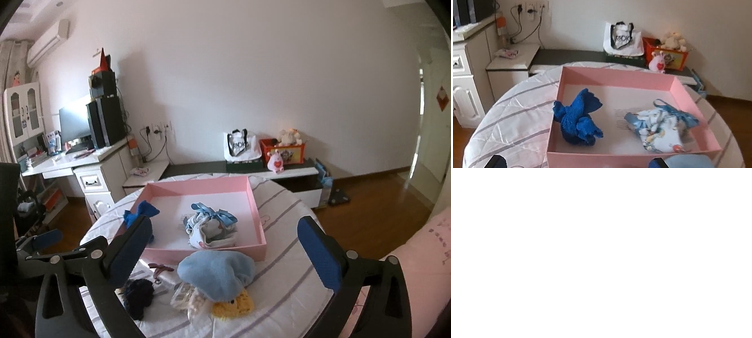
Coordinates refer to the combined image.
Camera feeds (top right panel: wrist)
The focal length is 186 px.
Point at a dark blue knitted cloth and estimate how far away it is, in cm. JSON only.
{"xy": [577, 118], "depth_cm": 30.1}
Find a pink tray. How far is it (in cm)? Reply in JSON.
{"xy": [623, 163], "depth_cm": 26.2}
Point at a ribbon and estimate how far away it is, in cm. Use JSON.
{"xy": [685, 118], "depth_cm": 28.4}
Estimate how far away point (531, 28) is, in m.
1.382
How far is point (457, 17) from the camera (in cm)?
96.5
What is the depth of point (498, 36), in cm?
129.1
